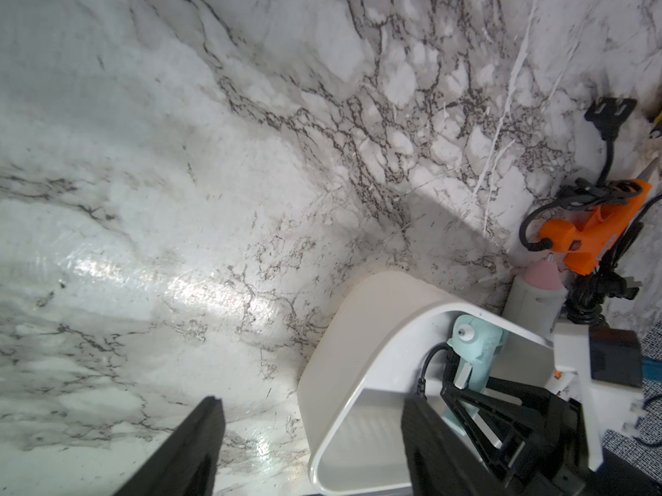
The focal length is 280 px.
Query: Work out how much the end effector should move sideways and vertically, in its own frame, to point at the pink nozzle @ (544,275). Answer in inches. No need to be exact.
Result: 9 right and 2 down
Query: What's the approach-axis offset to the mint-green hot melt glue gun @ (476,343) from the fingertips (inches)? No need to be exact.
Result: 5
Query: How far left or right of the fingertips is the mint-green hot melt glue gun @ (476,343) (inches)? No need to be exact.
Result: 6 right
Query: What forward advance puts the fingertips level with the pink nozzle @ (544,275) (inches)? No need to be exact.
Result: 7
